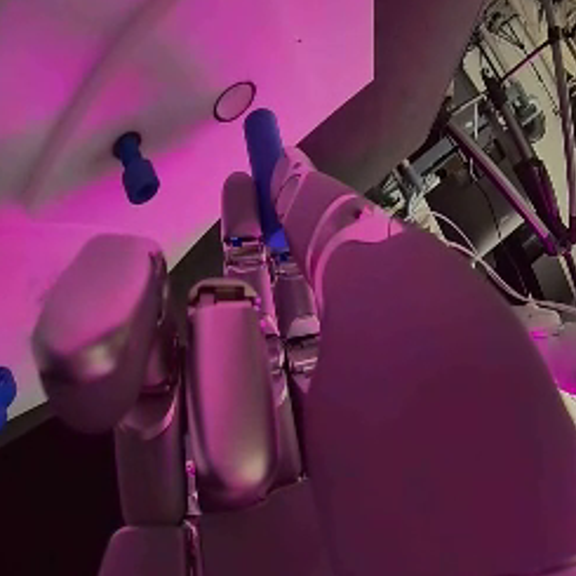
distance from pixel [215, 97] to pixel [276, 92] (cm): 4.3
distance from pixel [337, 50] to pixel [191, 12] (cm): 10.4
distance from pixel [379, 59] to pixel [109, 177] (cm): 19.0
pixel [379, 59] depth value (cm): 20.5
camera range to pixel [109, 177] (cm): 12.7
proximity winner pixel [276, 92] vs pixel [191, 12]: pixel [191, 12]
pixel [215, 97] observed depth (cm): 13.3
closer to viewer pixel [184, 137] vs pixel [337, 50]: pixel [184, 137]
